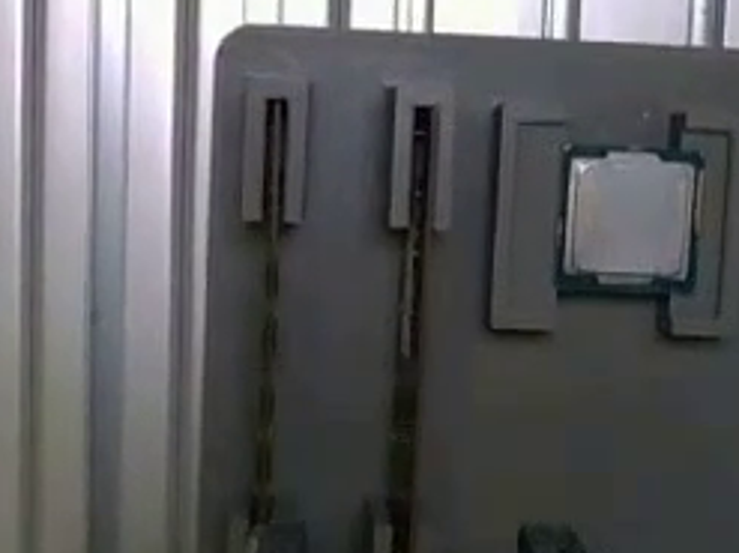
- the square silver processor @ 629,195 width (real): 1.3 in
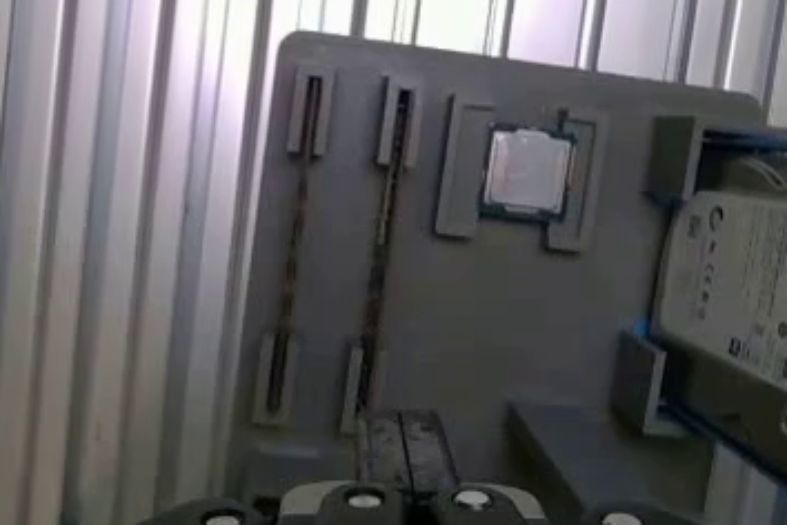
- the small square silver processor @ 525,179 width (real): 1.3 in
